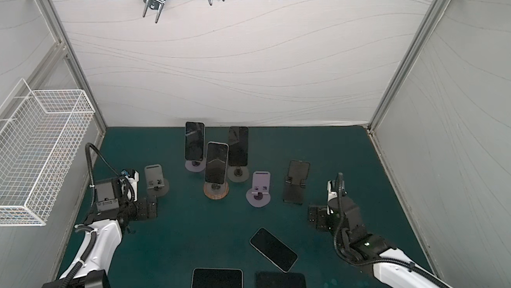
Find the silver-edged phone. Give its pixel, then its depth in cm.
(280, 255), 89.4 cm
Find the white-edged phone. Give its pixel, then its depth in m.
(210, 281), 0.825 m
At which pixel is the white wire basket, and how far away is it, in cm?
(17, 168), 70.3 cm
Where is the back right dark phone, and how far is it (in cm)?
(238, 139), 100.8 cm
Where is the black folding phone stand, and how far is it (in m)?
(295, 183), 1.001 m
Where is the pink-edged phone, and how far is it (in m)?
(217, 154), 0.944 m
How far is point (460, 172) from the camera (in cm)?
81.9
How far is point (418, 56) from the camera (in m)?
0.995
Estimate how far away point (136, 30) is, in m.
0.940
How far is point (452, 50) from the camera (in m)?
0.859
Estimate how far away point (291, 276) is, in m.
0.845
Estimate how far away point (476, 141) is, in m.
0.767
